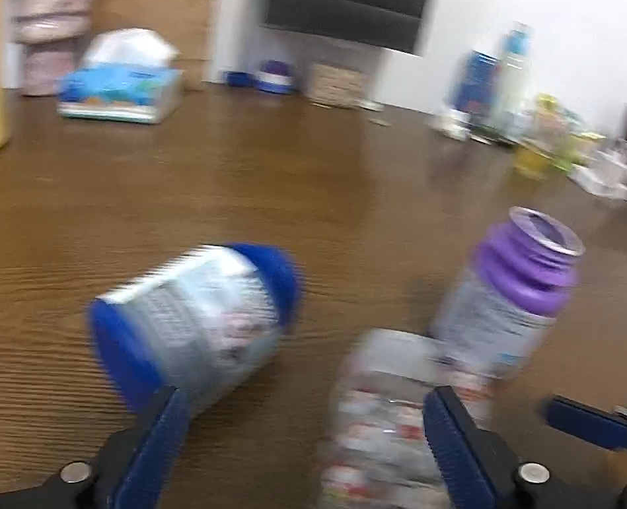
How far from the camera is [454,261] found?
0.343m

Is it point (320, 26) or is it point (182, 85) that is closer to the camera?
point (320, 26)

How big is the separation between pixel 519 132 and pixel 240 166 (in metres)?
0.670

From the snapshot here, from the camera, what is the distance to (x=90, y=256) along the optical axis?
25.2 cm

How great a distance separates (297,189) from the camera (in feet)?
1.264

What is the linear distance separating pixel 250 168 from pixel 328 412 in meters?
0.272

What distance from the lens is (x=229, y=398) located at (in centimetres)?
19.3

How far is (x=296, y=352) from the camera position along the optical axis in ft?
0.744

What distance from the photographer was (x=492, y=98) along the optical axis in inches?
29.55

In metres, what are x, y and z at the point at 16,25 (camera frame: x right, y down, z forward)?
(-0.443, -0.360, 0.419)

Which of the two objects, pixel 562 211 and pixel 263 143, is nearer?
pixel 263 143

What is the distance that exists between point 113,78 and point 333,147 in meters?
0.289

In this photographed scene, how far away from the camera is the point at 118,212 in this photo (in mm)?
300

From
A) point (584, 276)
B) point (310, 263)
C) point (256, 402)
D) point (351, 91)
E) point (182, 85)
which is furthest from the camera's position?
point (351, 91)

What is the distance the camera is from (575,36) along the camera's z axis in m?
0.699

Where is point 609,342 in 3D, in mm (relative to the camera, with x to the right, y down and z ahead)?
(279, 76, 303)

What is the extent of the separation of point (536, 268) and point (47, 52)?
0.674m
